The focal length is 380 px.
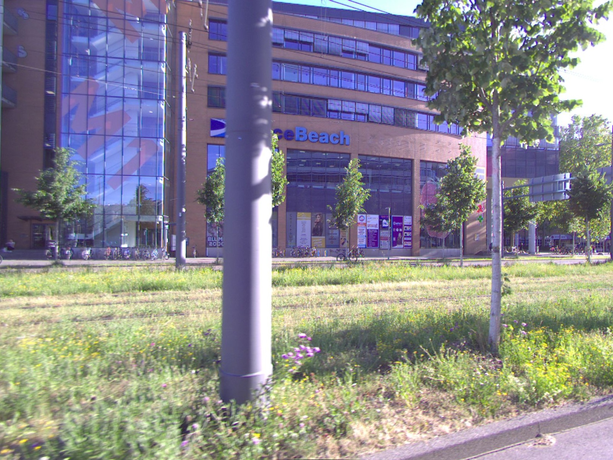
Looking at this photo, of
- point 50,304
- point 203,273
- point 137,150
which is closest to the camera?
point 50,304

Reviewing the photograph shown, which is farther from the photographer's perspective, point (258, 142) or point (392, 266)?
point (392, 266)

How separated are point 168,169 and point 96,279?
23.9m

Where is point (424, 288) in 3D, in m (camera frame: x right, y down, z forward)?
(3.86, 1.84, 12.17)

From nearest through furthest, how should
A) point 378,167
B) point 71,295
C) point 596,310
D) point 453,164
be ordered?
point 596,310, point 71,295, point 453,164, point 378,167

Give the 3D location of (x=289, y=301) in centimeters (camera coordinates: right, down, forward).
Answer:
(-43, 177, 978)

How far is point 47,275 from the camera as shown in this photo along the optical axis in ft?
41.3

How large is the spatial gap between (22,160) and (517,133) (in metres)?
41.0

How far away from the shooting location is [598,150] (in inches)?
2069

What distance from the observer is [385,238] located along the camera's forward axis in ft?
134

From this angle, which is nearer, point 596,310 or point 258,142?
point 258,142

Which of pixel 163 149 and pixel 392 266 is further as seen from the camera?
pixel 163 149

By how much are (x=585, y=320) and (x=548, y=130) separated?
13.3 feet

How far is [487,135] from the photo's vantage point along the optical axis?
5171mm

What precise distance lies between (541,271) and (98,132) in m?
33.1

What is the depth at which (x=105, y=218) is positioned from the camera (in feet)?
110

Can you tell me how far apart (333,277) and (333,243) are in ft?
82.8

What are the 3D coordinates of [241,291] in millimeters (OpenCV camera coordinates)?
(-1898, 1751, 11255)

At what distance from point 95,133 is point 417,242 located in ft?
107

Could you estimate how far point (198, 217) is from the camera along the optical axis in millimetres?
36091

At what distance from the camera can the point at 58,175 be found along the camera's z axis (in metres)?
23.0

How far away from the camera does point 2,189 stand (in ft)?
112

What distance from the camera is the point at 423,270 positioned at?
17.3 metres
